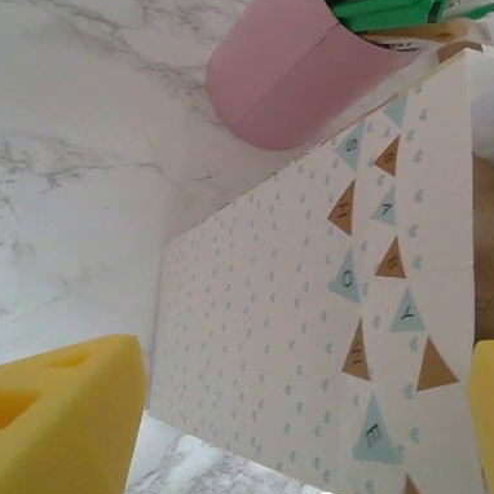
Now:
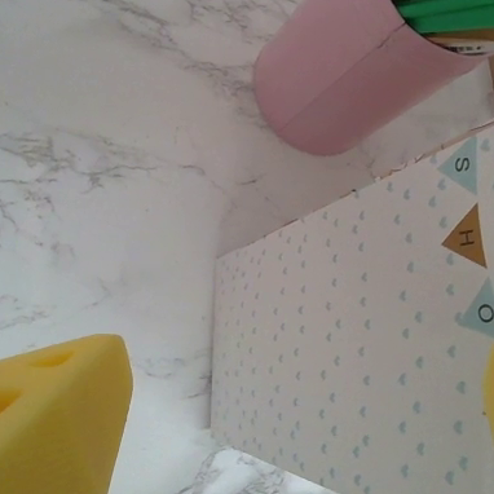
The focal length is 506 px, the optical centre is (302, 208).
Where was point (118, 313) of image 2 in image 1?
[80, 307]
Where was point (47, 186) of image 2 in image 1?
[5, 188]
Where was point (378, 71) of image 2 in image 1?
[319, 68]
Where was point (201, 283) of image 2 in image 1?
[160, 276]
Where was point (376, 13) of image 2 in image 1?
[313, 14]
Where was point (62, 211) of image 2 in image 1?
[21, 211]
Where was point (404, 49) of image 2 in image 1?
[340, 47]
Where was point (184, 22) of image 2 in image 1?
[137, 25]
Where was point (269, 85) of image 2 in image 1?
[222, 84]
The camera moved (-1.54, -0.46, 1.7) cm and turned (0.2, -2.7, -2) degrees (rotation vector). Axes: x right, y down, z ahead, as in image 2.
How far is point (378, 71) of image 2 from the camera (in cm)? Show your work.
In image 1: (319, 68)
Lens distortion: small
Without the rotation = (319, 68) rotated by (-0.2, 2.7, 2) degrees = (348, 71)
Shift in x = 348 - 378 = -30 px
Pixels from centre = 348 - 302 = 46 px
Depth = (focal length · move right - pixels from centre · move ahead) / shift = (506 · (-1.54) - 46 · 1.7) / (-30) = (-779.24 - 78.2) / (-30) = -857.44 / (-30) = 28.6 cm
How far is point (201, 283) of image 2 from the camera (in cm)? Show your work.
In image 1: (160, 276)
Lens distortion: small
Without the rotation = (160, 276) rotated by (-0.2, 2.7, 2) degrees = (183, 272)
Shift in x = 183 - 201 = -18 px
Pixels from centre = 183 - 302 = -119 px
Depth = (focal length · move right - pixels from centre · move ahead) / shift = (506 · (-1.54) - (-119) · 1.7) / (-18) = (-779.24 - (-202.3)) / (-18) = -576.94 / (-18) = 32.1 cm
